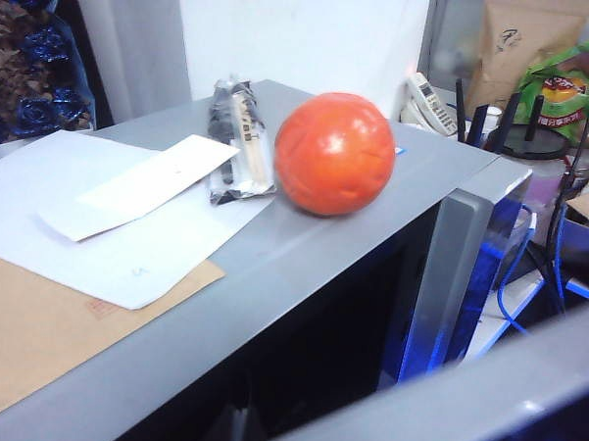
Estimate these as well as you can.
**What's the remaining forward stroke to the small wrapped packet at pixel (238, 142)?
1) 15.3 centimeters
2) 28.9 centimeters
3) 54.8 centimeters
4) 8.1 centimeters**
2

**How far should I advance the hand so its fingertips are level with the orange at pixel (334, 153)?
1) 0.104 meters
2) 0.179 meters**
2

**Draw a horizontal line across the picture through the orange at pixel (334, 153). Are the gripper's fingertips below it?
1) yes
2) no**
1

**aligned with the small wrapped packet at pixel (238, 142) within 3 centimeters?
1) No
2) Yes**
1

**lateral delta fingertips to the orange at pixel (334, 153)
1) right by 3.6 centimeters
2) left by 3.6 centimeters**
1

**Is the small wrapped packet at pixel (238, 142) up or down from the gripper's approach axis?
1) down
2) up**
1

